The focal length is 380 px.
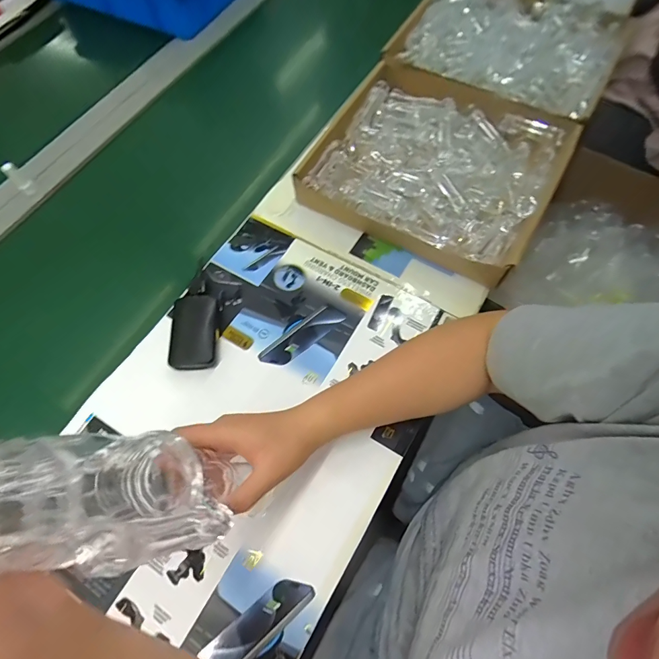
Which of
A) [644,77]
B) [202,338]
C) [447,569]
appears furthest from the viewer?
[644,77]

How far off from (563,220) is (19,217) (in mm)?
925

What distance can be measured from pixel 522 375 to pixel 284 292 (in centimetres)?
29.2

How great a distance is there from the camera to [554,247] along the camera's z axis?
2.259ft

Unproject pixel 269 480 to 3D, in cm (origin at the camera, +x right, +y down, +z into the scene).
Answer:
(-4.8, 11.9, 30.2)

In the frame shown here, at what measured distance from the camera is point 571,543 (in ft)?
0.78

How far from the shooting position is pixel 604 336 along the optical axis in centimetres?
27.6

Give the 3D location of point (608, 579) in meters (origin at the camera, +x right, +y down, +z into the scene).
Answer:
(0.150, 0.135, 0.208)

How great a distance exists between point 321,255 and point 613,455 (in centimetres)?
38.4

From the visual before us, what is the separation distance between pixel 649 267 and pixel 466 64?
0.46 metres

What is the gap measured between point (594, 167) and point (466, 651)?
0.81 meters

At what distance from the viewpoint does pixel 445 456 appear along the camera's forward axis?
544mm

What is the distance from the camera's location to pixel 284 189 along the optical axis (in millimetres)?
545

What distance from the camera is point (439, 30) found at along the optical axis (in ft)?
2.02

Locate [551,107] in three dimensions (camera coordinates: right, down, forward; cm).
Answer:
(31.5, -31.5, 54.5)

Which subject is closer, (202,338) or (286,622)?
(286,622)

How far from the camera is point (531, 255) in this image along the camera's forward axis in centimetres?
71.3

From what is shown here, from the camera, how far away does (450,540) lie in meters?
0.33

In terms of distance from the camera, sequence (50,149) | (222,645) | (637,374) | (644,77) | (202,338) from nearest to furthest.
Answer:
(637,374), (222,645), (202,338), (50,149), (644,77)

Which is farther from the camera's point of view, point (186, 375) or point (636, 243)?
point (636, 243)

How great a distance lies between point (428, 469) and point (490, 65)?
594 mm

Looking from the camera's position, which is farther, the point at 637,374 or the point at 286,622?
the point at 286,622

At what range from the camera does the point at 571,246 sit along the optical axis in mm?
682
